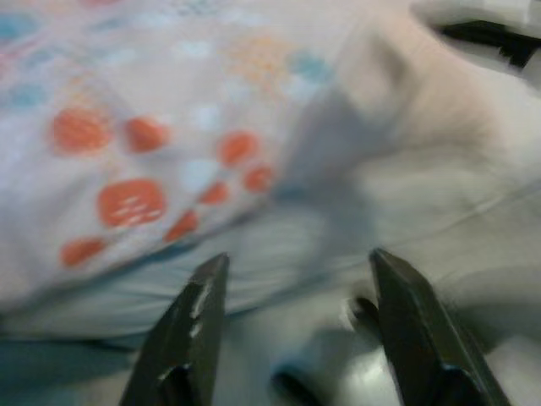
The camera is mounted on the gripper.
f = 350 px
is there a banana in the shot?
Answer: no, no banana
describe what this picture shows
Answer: A blurry close-up of pale, rumpled fabric, part of it printed with orange and blue shapes, with two dark gripper fingers at the bottom.
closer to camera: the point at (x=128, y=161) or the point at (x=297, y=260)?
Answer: the point at (x=128, y=161)
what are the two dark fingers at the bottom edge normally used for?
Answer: They're gripper fingers, used for grasping and holding things.
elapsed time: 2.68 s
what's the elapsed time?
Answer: Elapsed time is 2.68 s.
